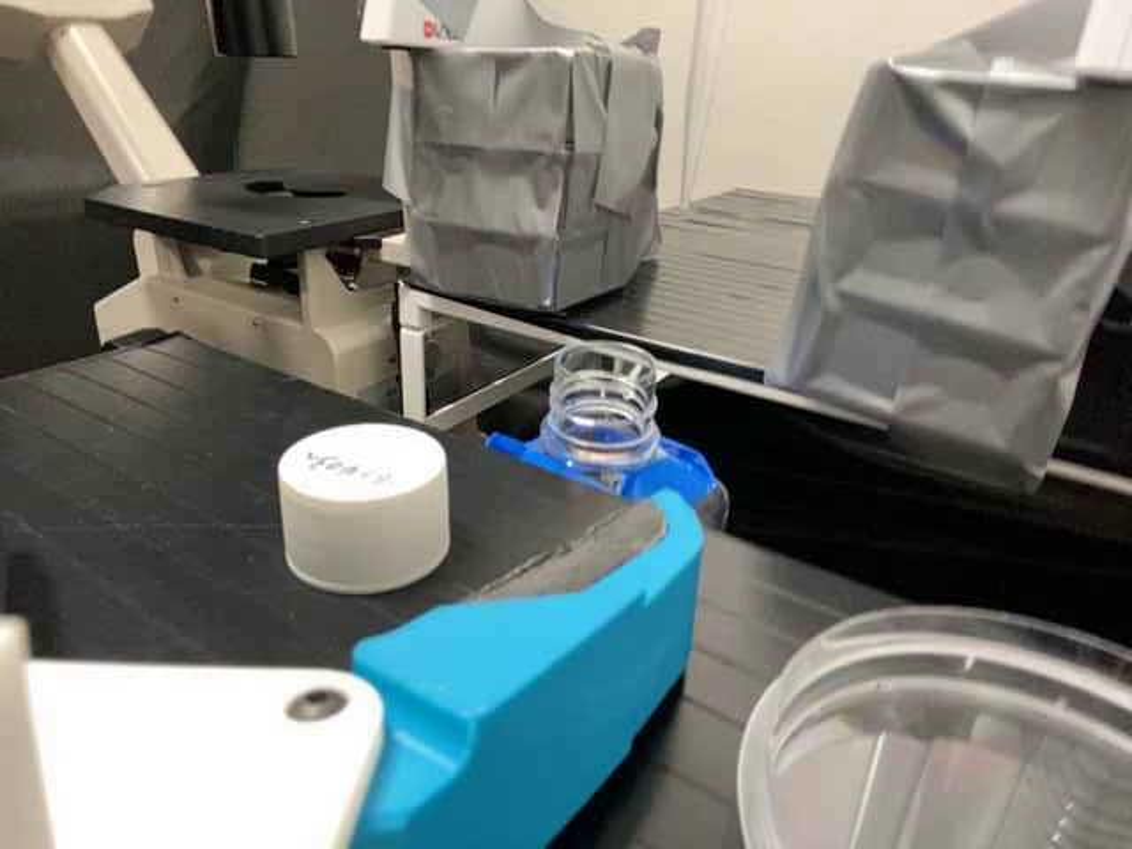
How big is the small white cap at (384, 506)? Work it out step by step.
True size ≈ 3.7 cm
Opposite edges: (282, 513), (448, 503)
Apparent size = √((448 − 282)² + (513 − 503)²) = 166 px
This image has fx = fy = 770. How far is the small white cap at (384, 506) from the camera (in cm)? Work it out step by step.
Distance = focal length × true size ÷ apparent size = 770 × 3.7 ÷ 166 = 17.2 cm
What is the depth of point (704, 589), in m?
0.18
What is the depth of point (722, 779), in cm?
13.8
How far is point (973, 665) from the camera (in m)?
0.16
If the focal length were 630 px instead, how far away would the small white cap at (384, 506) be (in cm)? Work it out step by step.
Distance = focal length × true size ÷ apparent size = 630 × 3.7 ÷ 166 = 14.0 cm
